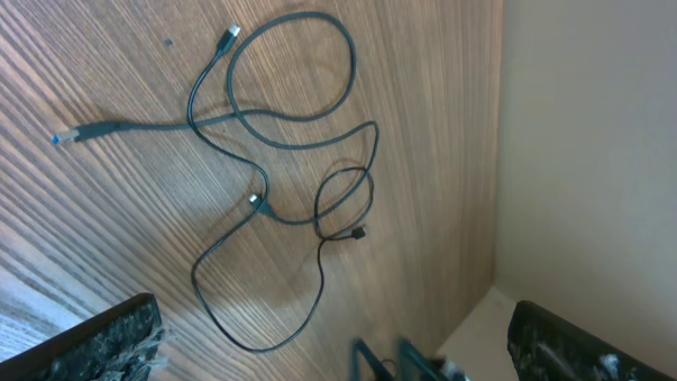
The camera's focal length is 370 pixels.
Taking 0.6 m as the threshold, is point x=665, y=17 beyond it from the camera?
no
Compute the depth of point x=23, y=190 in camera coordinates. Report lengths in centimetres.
25.2 cm
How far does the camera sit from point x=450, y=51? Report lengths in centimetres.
48.2 cm
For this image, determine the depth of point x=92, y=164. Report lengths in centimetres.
27.2 cm
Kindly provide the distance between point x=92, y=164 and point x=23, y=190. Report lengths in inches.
1.8 in
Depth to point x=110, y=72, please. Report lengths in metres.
0.255 m
